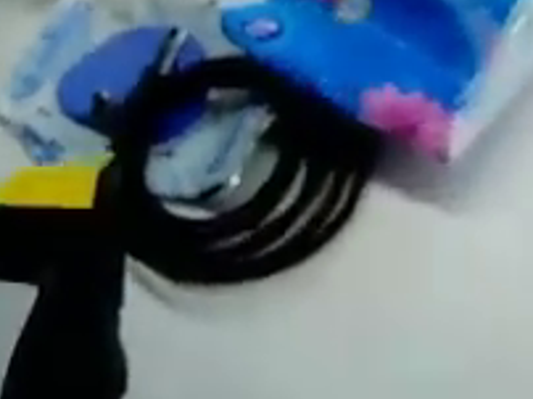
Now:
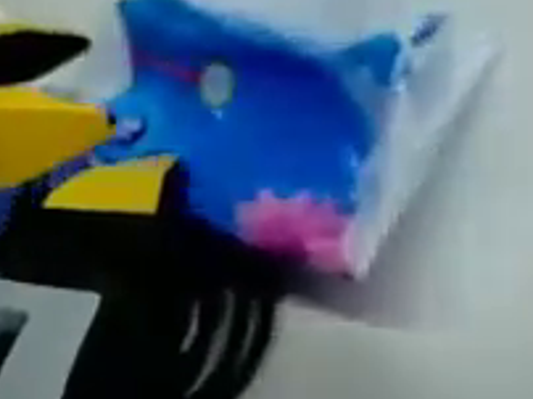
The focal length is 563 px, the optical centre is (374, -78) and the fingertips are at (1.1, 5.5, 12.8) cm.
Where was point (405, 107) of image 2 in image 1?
[511, 44]
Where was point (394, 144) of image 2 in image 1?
[497, 70]
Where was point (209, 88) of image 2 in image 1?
[346, 6]
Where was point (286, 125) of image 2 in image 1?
[407, 42]
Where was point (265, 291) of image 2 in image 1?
[360, 169]
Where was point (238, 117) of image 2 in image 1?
[367, 31]
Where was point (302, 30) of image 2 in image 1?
out of view
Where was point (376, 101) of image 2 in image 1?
[487, 36]
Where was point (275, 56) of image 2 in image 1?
out of view
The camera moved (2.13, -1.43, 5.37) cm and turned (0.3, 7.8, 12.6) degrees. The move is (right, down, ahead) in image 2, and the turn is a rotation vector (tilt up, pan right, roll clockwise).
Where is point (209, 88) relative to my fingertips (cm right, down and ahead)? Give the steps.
Match in image 1: (346, 6)
Lens distortion: too large to triangulate
Depth by eye ≈ 18.9 cm
Right of the camera ≈ -5.9 cm
Down from the camera ≈ 5.9 cm
From the fingertips = (right, down, depth) - fingertips = (-5.9, 5.9, 18.9) - (1.1, 5.5, 12.8) = (-7.0, 0.4, 6.1) cm
If I closed now, would that point be between the fingertips? no
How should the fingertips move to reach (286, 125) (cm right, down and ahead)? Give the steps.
Match in image 1: (407, 42)
Lens distortion: too large to triangulate
Depth by eye ≈ 16.0 cm
Right of the camera ≈ -2.6 cm
Down from the camera ≈ 6.1 cm
From the fingertips = (right, down, depth) - fingertips = (-2.6, 6.1, 16.0) - (1.1, 5.5, 12.8) = (-3.7, 0.6, 3.2) cm
If I closed now, would that point be between the fingertips? no
